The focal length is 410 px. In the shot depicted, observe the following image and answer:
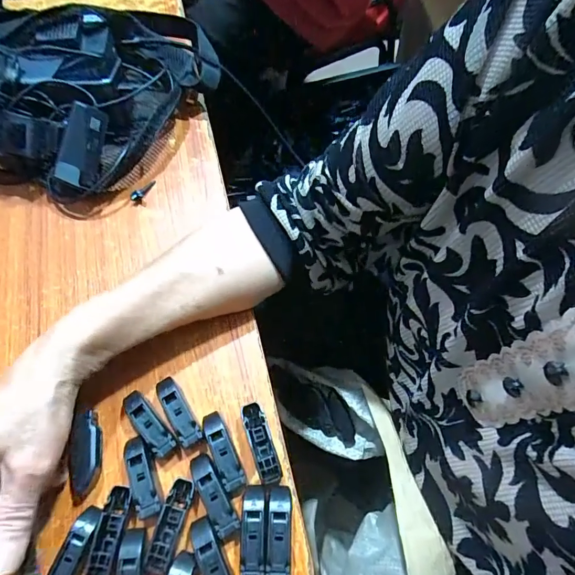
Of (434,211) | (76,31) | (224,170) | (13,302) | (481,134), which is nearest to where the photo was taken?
(481,134)

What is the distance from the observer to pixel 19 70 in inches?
15.26

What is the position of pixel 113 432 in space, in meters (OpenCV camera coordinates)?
(-0.133, 0.111, 0.310)

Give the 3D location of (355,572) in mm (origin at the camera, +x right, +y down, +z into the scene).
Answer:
(68, 284, 405)

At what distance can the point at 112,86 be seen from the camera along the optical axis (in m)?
0.394

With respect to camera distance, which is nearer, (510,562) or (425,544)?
(510,562)

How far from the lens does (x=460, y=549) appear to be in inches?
11.85

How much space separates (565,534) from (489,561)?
0.102 metres

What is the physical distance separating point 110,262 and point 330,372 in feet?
0.851

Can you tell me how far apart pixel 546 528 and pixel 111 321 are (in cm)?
28.8

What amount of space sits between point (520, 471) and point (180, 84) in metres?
0.442

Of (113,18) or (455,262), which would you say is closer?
(455,262)

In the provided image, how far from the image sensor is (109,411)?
12.39 inches

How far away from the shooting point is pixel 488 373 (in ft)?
0.822

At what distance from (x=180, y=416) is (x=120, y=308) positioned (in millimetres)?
91

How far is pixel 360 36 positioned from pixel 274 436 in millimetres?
939

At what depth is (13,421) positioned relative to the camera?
0.803ft

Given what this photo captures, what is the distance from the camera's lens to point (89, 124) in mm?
369

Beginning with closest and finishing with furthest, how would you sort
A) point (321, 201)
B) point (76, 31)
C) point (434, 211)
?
point (434, 211), point (321, 201), point (76, 31)

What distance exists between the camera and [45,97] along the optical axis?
375 mm

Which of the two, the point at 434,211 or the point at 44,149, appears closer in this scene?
the point at 434,211

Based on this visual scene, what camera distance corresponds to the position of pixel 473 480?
0.263 metres

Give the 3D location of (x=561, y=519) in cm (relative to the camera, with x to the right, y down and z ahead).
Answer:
(14.0, 11.8, 20.7)
